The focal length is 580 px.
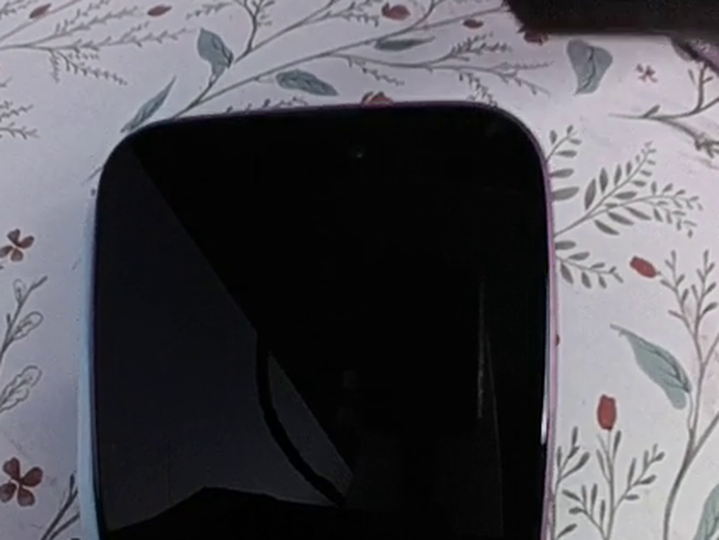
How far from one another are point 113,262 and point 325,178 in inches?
1.40

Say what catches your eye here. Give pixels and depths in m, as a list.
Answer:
- phone (316,380): 0.081 m

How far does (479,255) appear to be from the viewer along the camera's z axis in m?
0.081

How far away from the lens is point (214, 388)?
0.268 feet

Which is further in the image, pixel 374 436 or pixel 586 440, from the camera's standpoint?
pixel 586 440

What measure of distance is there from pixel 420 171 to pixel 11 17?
0.779ft

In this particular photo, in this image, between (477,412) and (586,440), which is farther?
(586,440)

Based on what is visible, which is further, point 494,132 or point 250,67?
point 250,67

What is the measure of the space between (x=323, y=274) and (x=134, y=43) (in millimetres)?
174

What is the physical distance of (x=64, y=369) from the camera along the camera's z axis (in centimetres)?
14.5

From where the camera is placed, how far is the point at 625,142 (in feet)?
0.626

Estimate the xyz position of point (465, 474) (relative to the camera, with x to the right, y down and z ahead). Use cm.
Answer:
(1.5, 2.9, 7.8)

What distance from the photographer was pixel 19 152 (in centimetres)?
18.0

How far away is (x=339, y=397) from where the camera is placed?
8.0cm

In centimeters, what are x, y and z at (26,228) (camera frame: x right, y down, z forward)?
(-10.7, -1.4, 16.6)

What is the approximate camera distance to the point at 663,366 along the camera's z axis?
6.05 inches

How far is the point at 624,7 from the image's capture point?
0.362ft
